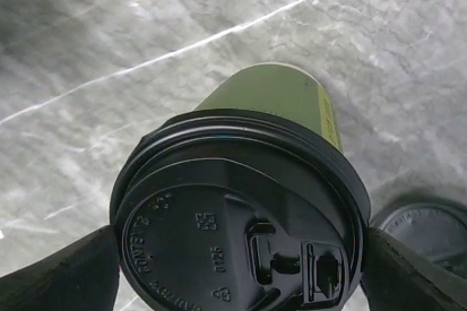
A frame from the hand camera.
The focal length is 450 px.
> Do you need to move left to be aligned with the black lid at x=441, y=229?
No
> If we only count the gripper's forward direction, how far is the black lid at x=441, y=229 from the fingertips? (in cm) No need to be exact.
Roughly 8 centimeters
